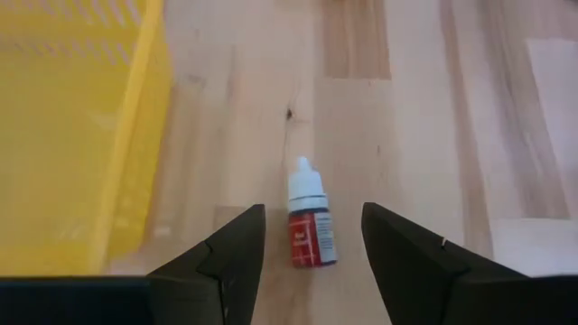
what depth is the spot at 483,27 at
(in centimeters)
I'd estimate 18.4 centimeters.
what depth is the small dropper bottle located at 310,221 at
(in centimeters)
I'd estimate 12.1 centimeters.
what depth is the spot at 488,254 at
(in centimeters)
I'd estimate 14.1 centimeters.
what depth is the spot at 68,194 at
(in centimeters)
I'd estimate 13.5 centimeters.
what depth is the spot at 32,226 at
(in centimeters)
I'd estimate 13.0 centimeters.
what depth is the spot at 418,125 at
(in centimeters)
I'd estimate 15.9 centimeters.
